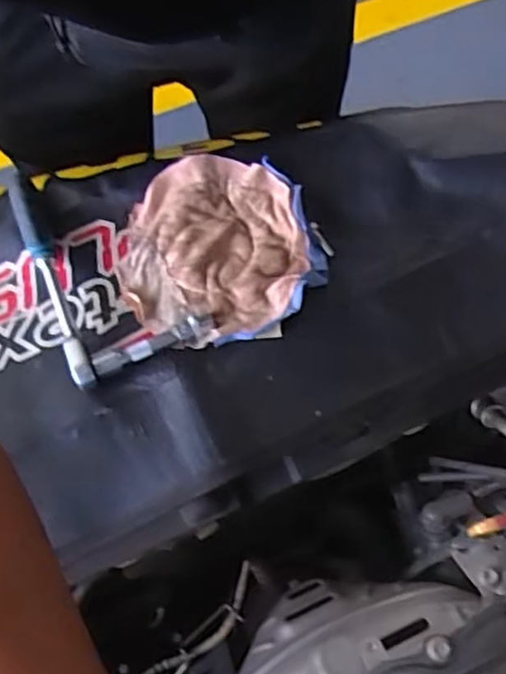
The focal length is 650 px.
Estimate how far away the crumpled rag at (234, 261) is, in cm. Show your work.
Endpoints: (116, 257), (327, 257)
True span ≈ 16.8 cm
Apparent span = 327 − 116 = 211 px
Depth = focal length × true span ÷ apparent span = 650 × 16.8 ÷ 211 = 51.8 cm
